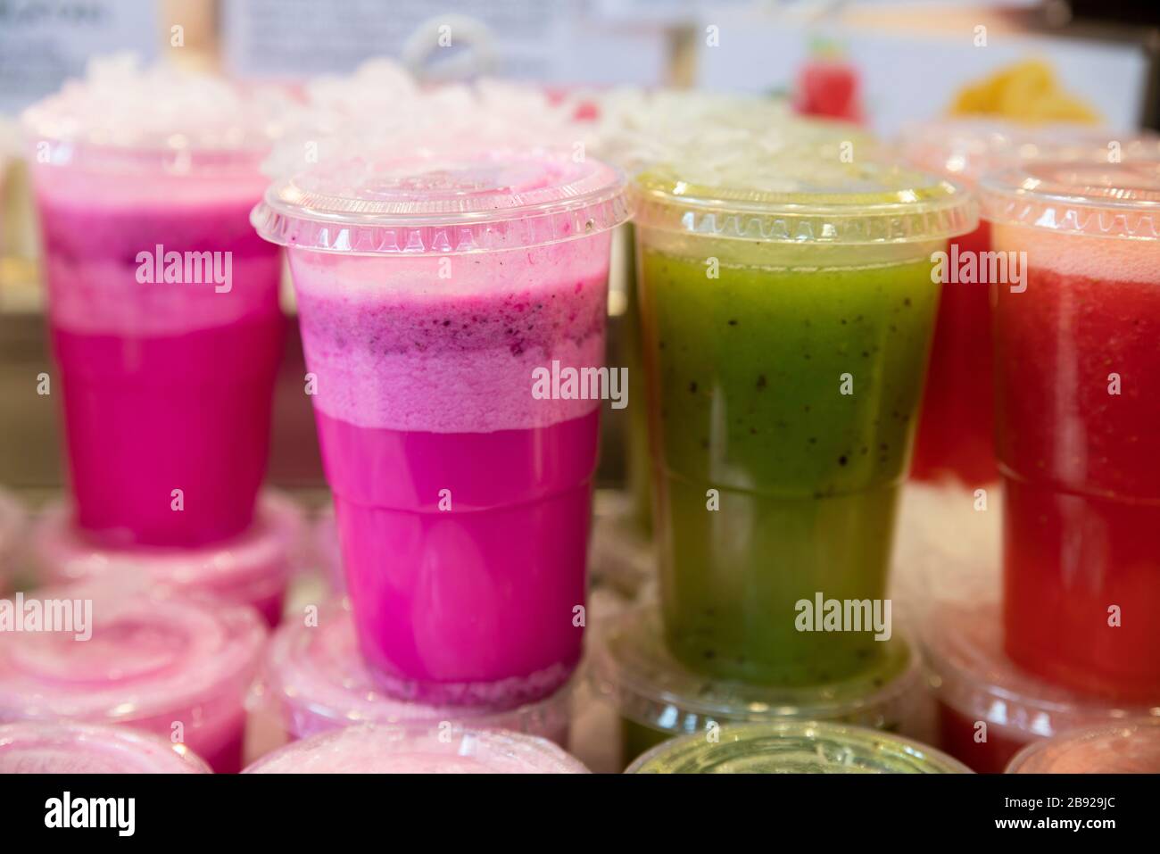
<question>The spot at (x=1064, y=31) and the green drink in stacked cup located at (x=784, y=393): which is further from the camera?
[1] the spot at (x=1064, y=31)
[2] the green drink in stacked cup located at (x=784, y=393)</question>
<answer>1</answer>
<question>If I'm looking through this camera, how far away is the clear plastic lid located at (x=442, y=201)?
[1] 23 centimetres
[2] 11 centimetres
[3] 49 centimetres</question>
<answer>3</answer>
<question>Does the spot at (x=525, y=666) sit beyond the 22 centimetres mark from the camera?
[1] Yes
[2] No</question>
<answer>1</answer>
<question>I'd like the distance from the camera to the spot at (x=381, y=353).
[1] 91 centimetres
[2] 49 centimetres
[3] 26 centimetres</question>
<answer>2</answer>
<question>Depth estimate for the spot at (x=517, y=614), please.
[1] 235 centimetres
[2] 499 centimetres
[3] 111 centimetres
[4] 52 centimetres</question>
<answer>4</answer>
